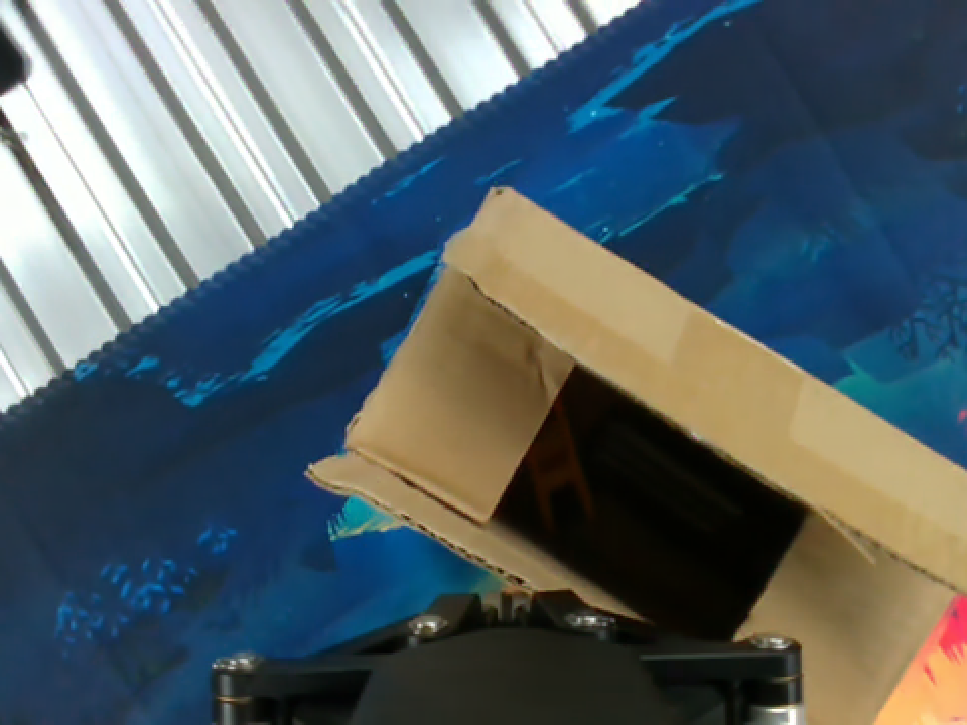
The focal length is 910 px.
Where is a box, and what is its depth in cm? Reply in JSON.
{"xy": [861, 532], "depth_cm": 28.0}
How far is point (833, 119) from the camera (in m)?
0.46
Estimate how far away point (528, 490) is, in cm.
43.0
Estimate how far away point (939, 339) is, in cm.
45.4
